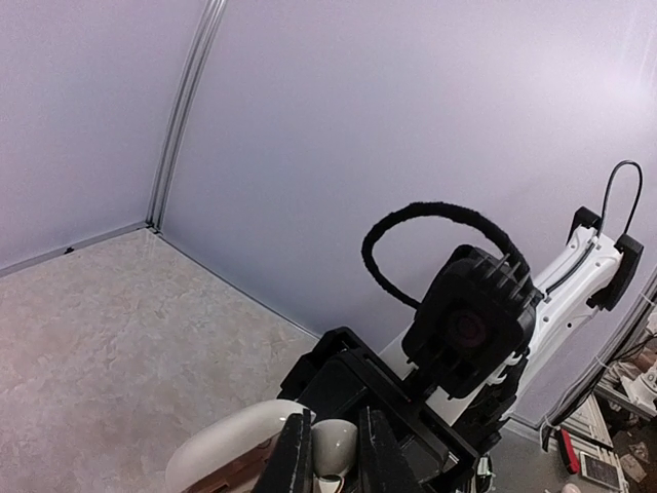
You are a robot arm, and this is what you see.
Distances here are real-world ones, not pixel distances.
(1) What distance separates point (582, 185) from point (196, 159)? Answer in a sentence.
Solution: The Euclidean distance from point (582, 185) to point (196, 159) measures 771 mm.
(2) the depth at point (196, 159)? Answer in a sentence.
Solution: The z-distance from the camera to point (196, 159) is 758 mm.
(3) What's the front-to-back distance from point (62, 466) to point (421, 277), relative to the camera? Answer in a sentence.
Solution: From the camera, point (421, 277) is more distant than point (62, 466) by 379 mm.
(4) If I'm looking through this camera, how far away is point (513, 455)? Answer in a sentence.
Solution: In camera coordinates, point (513, 455) has a depth of 538 mm.
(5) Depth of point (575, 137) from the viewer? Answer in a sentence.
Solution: By my estimate, point (575, 137) is 485 mm from the camera.
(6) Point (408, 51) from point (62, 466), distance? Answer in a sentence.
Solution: Point (408, 51) and point (62, 466) sit about 766 mm from each other.
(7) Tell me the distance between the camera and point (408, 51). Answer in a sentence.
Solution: In camera coordinates, point (408, 51) has a depth of 548 mm.
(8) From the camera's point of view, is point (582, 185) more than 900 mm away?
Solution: No.
